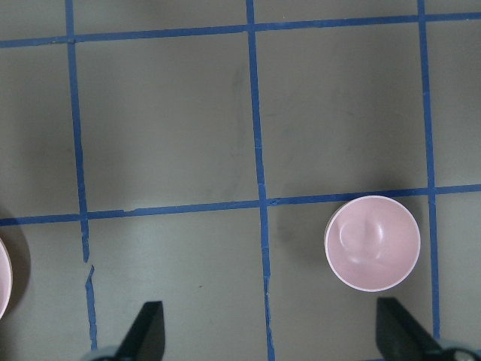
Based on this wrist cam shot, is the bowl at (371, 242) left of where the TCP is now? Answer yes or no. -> no
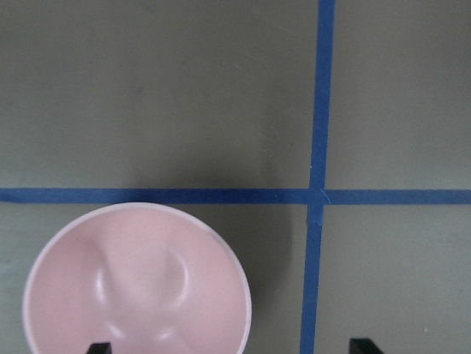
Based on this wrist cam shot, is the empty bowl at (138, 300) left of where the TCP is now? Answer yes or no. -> yes
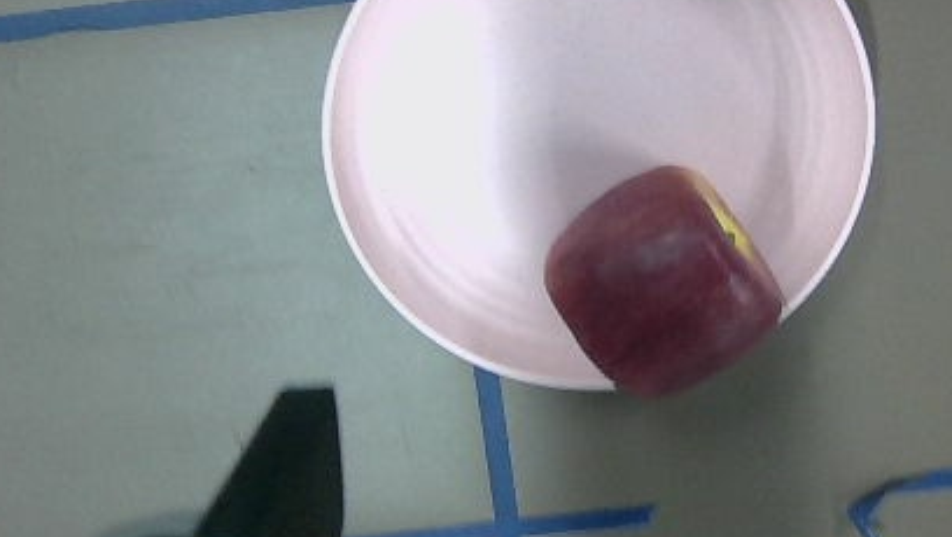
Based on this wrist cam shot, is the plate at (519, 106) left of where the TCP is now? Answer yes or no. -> yes
